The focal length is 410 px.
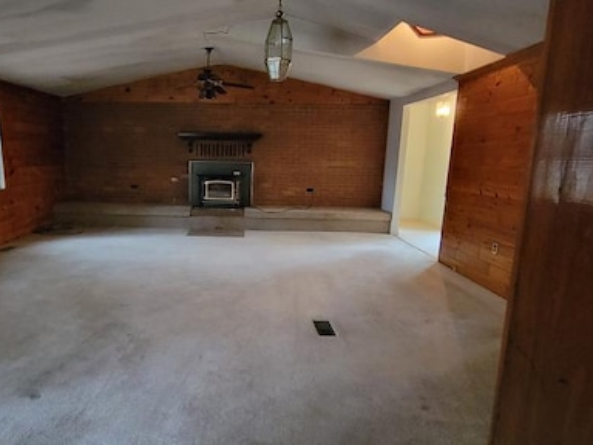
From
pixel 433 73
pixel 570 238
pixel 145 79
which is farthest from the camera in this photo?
pixel 145 79

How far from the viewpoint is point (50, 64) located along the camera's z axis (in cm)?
427

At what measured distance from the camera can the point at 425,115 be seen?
313 inches

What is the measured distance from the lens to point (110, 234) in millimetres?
5609

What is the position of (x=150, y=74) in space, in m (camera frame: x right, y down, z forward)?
(-2.38, -2.38, 6.24)

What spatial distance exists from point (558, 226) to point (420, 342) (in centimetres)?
221

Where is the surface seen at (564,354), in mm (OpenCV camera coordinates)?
(413, 209, 723)

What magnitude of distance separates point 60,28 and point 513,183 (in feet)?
13.4

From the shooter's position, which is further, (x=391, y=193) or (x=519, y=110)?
(x=391, y=193)

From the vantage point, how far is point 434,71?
4.49 m

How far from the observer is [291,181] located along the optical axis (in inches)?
279

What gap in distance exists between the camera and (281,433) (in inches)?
69.2

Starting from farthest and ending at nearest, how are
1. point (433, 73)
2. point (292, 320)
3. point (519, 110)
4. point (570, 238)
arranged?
point (433, 73) → point (519, 110) → point (292, 320) → point (570, 238)

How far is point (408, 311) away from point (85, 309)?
2.48 m

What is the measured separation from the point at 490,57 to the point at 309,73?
2677 mm

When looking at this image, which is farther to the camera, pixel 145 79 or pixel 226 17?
pixel 145 79

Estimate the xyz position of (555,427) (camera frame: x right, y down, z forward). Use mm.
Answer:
(405, 329, 733)

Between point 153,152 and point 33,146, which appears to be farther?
point 153,152

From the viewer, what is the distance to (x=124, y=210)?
6.18 metres

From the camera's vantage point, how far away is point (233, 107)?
6759 millimetres

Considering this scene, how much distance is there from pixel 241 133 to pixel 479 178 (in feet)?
12.3

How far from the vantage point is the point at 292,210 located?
260 inches

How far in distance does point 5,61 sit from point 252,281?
11.5ft
